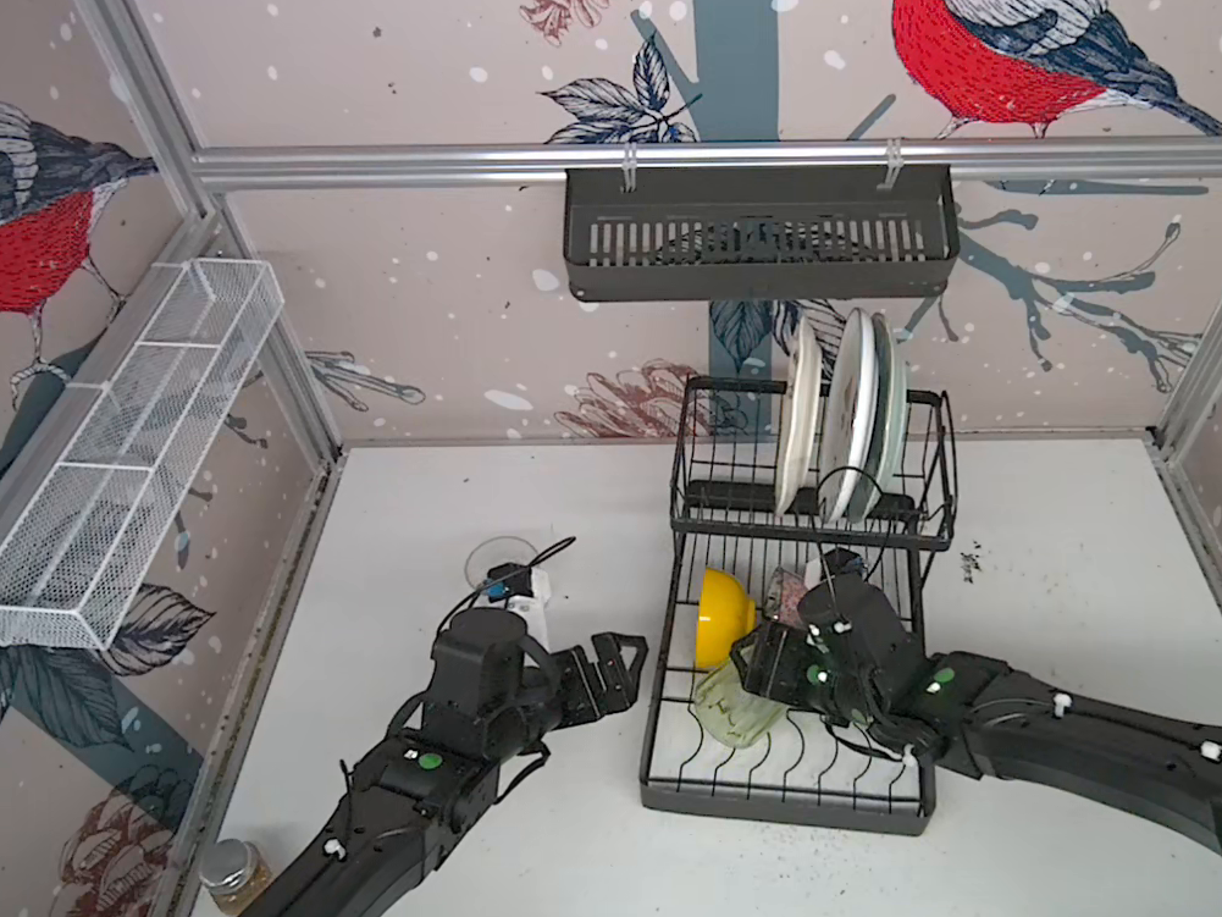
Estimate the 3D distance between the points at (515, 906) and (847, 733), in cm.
37.5
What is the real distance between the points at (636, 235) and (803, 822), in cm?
63.6
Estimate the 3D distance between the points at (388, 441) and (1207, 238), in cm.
109.2
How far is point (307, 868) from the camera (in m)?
0.514
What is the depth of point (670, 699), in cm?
95.5
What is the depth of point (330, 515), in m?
1.160
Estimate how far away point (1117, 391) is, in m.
1.220
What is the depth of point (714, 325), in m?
1.145
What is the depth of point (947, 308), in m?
1.128
